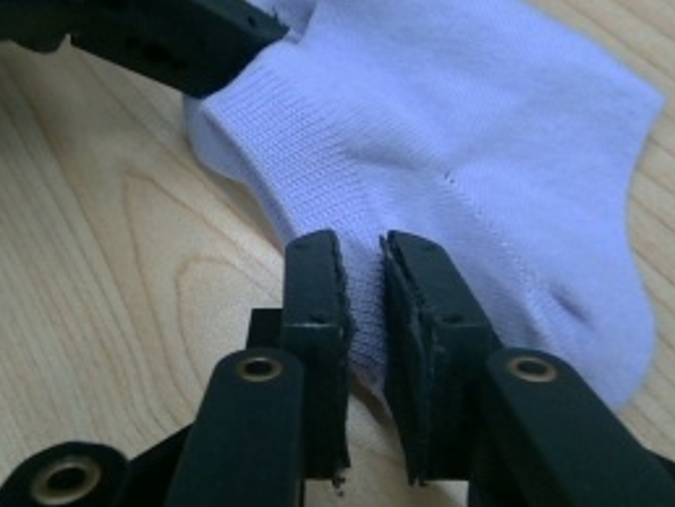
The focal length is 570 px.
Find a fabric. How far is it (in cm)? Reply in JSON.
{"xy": [435, 118], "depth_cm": 10.5}
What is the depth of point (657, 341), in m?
0.11
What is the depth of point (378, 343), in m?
0.09
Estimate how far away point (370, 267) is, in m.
0.09
